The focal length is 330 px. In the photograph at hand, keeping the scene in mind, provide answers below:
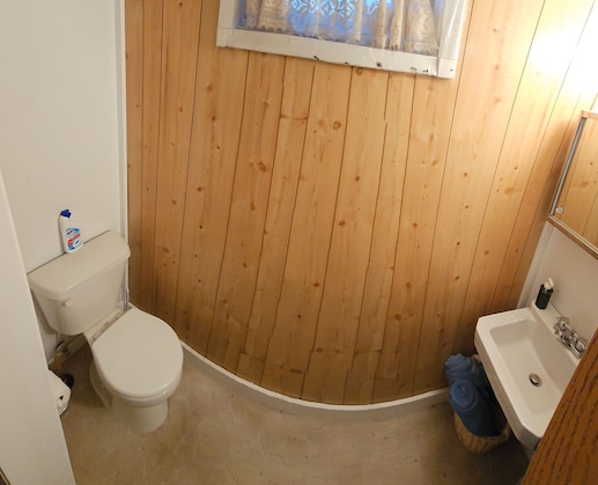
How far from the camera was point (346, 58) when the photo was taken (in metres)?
1.14

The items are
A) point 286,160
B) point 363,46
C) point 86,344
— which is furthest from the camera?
point 86,344

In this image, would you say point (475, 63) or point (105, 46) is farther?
point (105, 46)

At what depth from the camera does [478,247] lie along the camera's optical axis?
1535mm

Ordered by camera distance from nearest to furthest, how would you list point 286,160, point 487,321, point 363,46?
point 363,46, point 286,160, point 487,321

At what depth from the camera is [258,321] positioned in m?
1.71

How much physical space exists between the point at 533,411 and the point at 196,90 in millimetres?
1912

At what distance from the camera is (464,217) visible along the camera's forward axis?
56.9 inches

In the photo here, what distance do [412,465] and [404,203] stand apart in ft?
4.33

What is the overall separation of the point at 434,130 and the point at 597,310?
3.37 ft

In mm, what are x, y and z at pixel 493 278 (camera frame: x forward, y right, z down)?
(1646, 981, 177)

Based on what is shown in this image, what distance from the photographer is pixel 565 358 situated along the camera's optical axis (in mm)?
1427

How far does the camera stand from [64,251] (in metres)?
1.61

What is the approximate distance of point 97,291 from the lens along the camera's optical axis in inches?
64.3

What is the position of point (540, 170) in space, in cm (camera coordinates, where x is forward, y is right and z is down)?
(140, 106, -32)

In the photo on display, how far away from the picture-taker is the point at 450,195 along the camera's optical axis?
4.55 feet

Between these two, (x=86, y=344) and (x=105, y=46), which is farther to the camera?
(x=86, y=344)

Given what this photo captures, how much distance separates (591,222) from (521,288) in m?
0.54

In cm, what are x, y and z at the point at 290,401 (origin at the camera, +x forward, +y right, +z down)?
(185, -4, 85)

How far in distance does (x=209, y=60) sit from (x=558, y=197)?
63.4 inches

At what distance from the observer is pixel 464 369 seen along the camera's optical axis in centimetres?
170

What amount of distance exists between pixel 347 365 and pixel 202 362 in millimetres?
838
